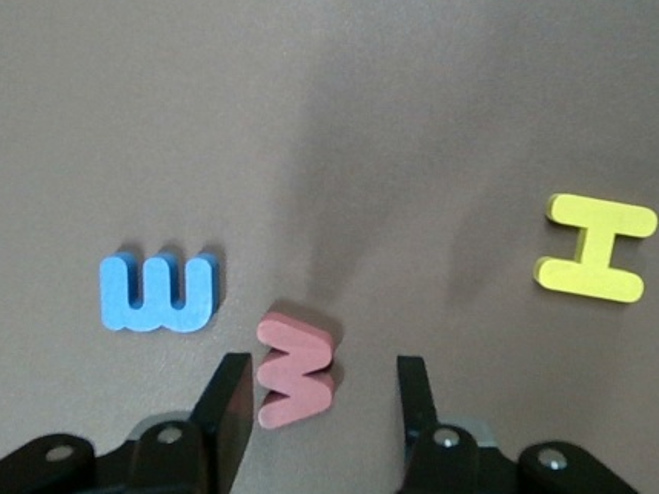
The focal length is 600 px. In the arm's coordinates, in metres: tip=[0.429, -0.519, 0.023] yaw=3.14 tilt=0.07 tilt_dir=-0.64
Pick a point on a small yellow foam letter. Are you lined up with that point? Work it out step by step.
Small yellow foam letter: at (589, 275)
Spot straight below the gripper: (332, 372)
Error right in the image ≈ 0.079 m
Error up in the image ≈ 0.031 m
Image right, in the arm's axes = (cos(yaw), sin(yaw)) = (cos(3.14), sin(3.14)) = (-1.000, 0.002)
Image up, in the arm's axes = (-sin(yaw), cos(yaw)) = (-0.002, -1.000)
Move = error right × image right + error up × image up = 0.079 × (-1.000, 0.002) + 0.031 × (-0.002, -1.000) = (-0.079, -0.031) m
Target = tip + move = (0.429, -0.519) + (-0.079, -0.031) = (0.350, -0.550) m
Distance to move = √((-0.079)² + (-0.031)²) = 0.085 m
Lined up (within 0.02 m)? 0.085 ≥ 0.02, so no
